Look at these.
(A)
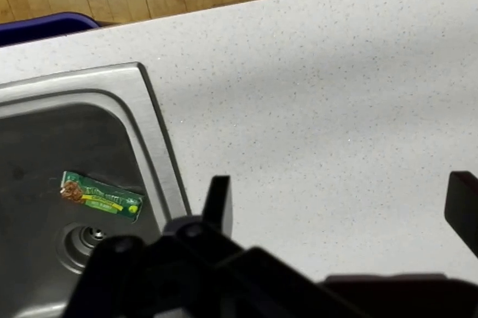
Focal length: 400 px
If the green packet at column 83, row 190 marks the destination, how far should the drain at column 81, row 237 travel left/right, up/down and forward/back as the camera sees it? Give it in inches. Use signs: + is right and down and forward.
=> [+1.9, -3.9, -4.0]
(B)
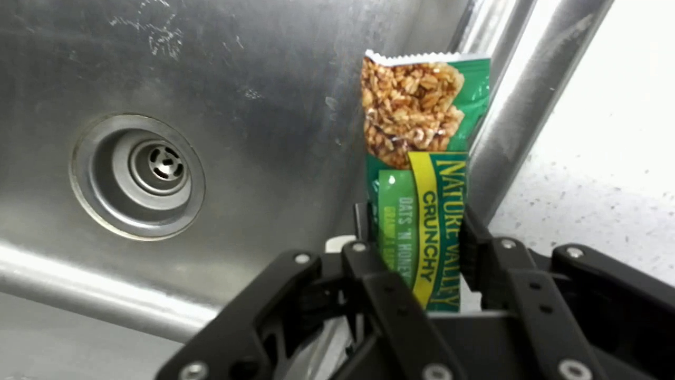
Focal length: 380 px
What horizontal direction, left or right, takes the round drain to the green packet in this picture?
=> right
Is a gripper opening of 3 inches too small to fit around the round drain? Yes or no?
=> yes
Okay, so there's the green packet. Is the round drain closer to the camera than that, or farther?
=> farther
